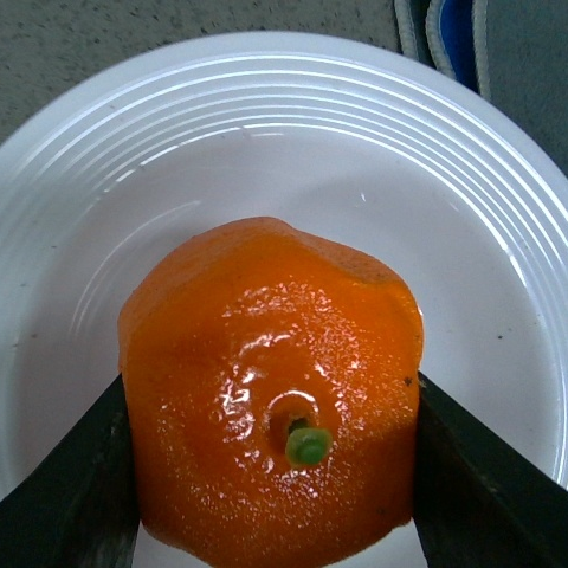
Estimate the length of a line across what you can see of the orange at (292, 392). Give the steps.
Actual size: about 5.1 cm
Opposite edges: (126, 392), (418, 392)
Apparent size = 418 - 126 = 292 px
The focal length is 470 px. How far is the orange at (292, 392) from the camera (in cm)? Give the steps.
Depth = focal length * actual size / apparent size = 470 * 5.1 / 292 = 8.2 cm
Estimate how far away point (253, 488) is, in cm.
7.5
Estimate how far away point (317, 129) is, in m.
0.146
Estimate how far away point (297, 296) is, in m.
0.076
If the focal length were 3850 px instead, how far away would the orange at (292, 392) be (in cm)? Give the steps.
Depth = focal length * actual size / apparent size = 3850 * 5.1 / 292 = 67.2 cm
